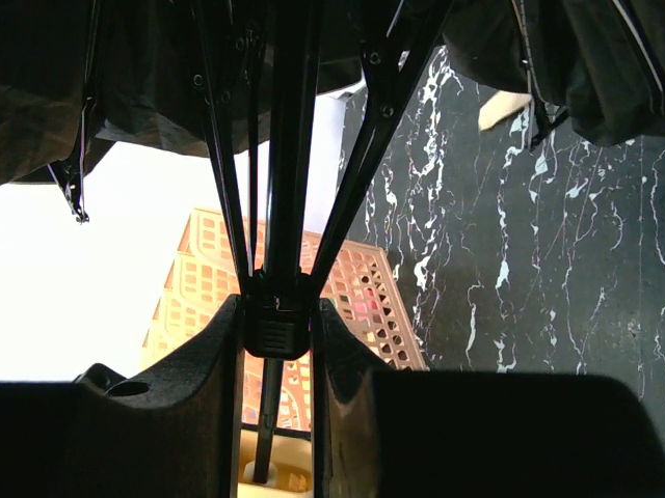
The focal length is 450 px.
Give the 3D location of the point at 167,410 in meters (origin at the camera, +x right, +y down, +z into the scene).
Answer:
(-0.019, 0.018, 0.050)

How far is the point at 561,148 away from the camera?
1.403 feet

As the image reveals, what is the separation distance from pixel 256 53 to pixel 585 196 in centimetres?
36.4

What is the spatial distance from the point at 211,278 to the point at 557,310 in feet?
1.131

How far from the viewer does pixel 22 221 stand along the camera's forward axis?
2.058 ft

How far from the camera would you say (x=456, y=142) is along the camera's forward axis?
55.9cm

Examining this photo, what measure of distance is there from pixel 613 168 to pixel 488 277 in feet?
0.490

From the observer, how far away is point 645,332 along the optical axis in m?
0.335

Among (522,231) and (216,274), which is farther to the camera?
(216,274)

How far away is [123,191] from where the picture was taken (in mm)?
700

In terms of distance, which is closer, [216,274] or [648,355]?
[648,355]

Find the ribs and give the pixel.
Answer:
(217, 156)

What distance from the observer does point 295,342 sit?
133mm

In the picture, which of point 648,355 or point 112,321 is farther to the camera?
point 112,321

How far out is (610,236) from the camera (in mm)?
372

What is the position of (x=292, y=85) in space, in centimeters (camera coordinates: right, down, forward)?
(-1.1, -4.2, 11.7)

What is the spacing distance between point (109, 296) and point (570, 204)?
2.055ft

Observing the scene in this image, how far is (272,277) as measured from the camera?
0.131m
